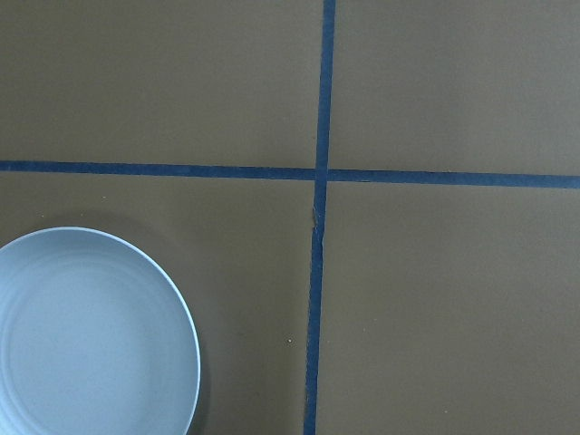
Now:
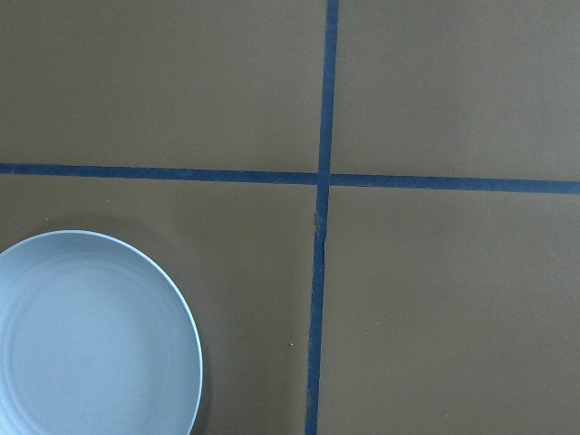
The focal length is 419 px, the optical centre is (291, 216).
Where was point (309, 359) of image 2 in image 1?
[307, 355]
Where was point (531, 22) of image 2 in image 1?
[530, 15]
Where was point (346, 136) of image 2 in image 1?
[344, 131]
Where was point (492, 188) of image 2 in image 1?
[491, 182]
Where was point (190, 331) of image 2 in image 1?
[188, 328]
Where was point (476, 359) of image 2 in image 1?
[475, 355]
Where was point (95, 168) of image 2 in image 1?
[92, 164]
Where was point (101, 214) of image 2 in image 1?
[98, 211]
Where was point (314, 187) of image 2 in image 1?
[312, 182]
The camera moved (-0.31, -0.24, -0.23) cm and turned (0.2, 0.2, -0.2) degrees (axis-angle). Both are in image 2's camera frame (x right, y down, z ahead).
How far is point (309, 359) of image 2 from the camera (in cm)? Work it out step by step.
Same point in image 1: (307, 355)
Lens distortion: small
With the camera's turn undone = (307, 355) rotated by (-0.2, -0.2, 0.2) degrees = (305, 357)
Disparity in x = 305 − 309 = -4 px, too small to triangulate
Depth by eye ≈ 35.7 cm
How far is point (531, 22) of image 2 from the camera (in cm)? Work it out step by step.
Same point in image 1: (530, 15)
Lens distortion: small
With the camera's turn undone = (530, 15) rotated by (-0.2, -0.2, 0.2) degrees = (528, 18)
Disparity in y = 18 − 22 = -4 px, too small to triangulate
Depth by eye ≈ 34.5 cm
